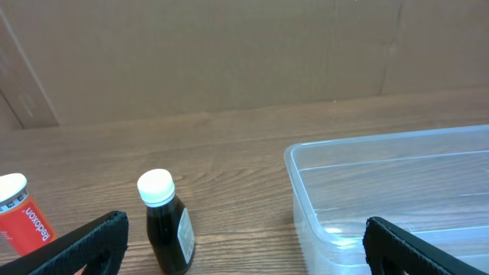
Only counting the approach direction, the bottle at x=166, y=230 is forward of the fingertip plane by 94 millimetres.
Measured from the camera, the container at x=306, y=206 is 196 millimetres away.
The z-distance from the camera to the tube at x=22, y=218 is 190 millimetres.
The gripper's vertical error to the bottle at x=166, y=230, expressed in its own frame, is 102 millimetres down.
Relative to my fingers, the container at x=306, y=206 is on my right.
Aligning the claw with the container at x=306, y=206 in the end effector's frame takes 48 millimetres right and 63 millimetres down.
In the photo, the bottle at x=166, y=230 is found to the left of the gripper.
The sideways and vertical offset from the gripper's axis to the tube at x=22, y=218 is 171 millimetres left and 67 millimetres down.
